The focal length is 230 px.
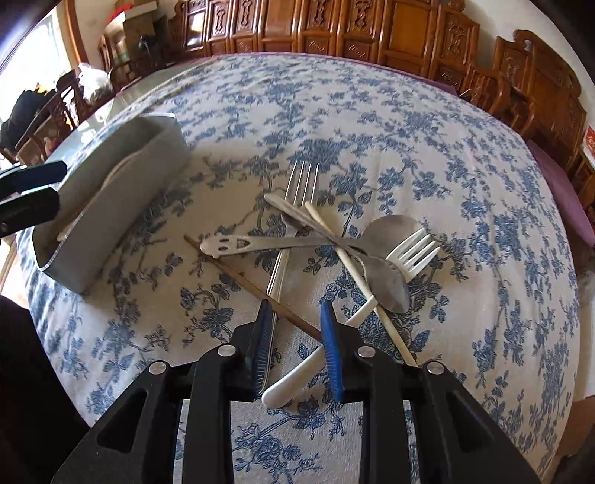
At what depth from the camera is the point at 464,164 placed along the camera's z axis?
0.731ft

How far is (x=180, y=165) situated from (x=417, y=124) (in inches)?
12.68

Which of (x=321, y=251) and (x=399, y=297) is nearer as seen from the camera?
(x=399, y=297)

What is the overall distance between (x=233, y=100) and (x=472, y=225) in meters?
0.376

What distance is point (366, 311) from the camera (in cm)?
13.6

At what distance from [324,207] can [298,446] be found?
0.175 m

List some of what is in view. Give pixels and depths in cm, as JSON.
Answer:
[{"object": "white chopstick", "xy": [356, 275], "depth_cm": 14.9}, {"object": "metal fork", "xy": [301, 185], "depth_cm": 19.7}, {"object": "brown chopstick", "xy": [253, 286], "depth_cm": 15.2}, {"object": "white fork", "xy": [409, 253], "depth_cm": 14.4}, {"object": "metal spoon", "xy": [386, 279], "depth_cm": 14.4}]

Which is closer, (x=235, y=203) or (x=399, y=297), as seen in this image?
(x=399, y=297)

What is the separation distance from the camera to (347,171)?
207 millimetres

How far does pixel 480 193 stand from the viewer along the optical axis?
0.646 feet

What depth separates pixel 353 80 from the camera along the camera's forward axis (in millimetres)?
355

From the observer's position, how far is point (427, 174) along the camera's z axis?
0.682 feet

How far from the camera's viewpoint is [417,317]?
13.7 centimetres

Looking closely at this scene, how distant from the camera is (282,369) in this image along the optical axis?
12.5 cm

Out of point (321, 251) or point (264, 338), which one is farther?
point (321, 251)

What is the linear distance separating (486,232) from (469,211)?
0.094ft

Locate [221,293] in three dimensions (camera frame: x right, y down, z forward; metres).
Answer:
(-0.051, 0.029, 0.150)

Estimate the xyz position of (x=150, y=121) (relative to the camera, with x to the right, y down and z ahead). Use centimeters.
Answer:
(-18.3, -16.3, 21.1)
